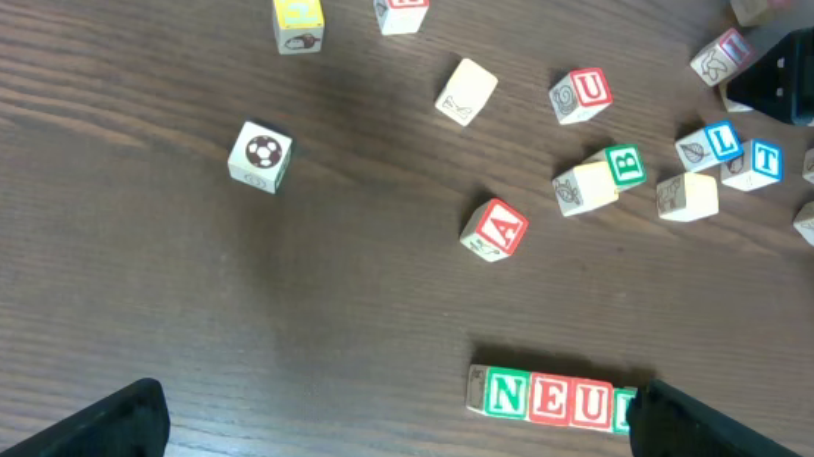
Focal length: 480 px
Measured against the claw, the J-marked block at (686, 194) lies right.
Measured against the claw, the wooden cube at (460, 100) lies right.
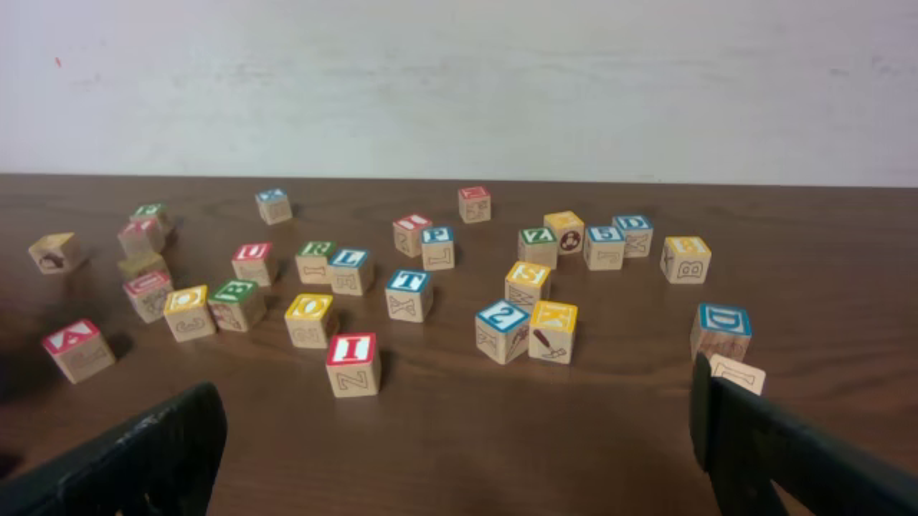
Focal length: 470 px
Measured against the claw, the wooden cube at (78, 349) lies left.
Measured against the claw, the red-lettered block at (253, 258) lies left.
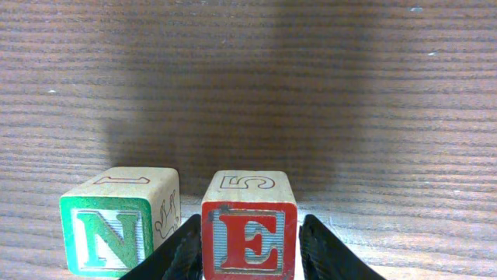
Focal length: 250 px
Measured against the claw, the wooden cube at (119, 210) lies left.
